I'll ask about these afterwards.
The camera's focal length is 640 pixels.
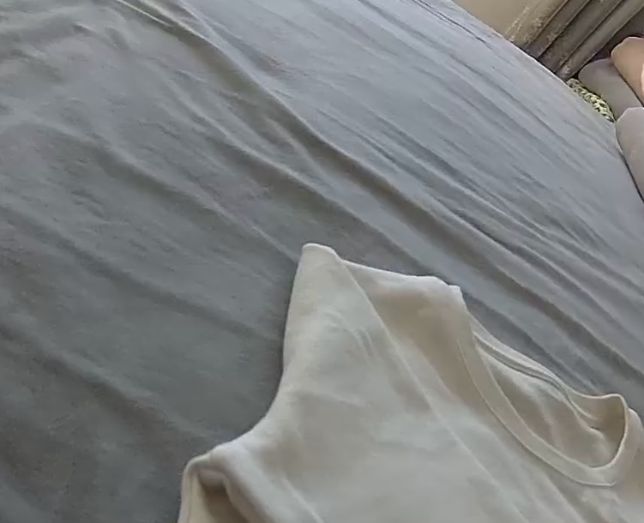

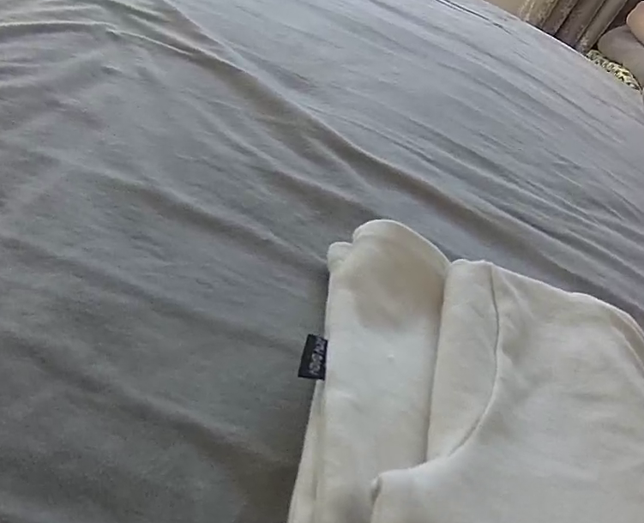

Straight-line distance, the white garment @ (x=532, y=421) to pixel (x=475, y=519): 5.4 centimetres.
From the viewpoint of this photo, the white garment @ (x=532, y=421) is 20.5 centimetres away.
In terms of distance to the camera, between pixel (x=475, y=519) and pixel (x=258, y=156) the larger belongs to pixel (x=258, y=156).
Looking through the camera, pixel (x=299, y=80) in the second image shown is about 47.9 centimetres away.
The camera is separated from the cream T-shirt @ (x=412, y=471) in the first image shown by 23.2 centimetres.
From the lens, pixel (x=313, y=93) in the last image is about 47.1 centimetres away.
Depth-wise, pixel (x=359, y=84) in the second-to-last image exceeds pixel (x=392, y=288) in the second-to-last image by 23.0 centimetres.
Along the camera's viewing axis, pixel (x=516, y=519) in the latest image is 16.8 centimetres out.
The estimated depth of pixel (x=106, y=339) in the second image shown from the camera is 22.1 centimetres.
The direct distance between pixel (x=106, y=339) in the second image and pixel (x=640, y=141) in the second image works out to 94.5 centimetres.
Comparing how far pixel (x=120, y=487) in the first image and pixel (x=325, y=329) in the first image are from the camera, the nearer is pixel (x=120, y=487) in the first image.
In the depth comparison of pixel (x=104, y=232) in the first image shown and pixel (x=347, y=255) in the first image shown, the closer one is pixel (x=104, y=232) in the first image shown.
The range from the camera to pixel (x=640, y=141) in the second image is 92.9 centimetres.
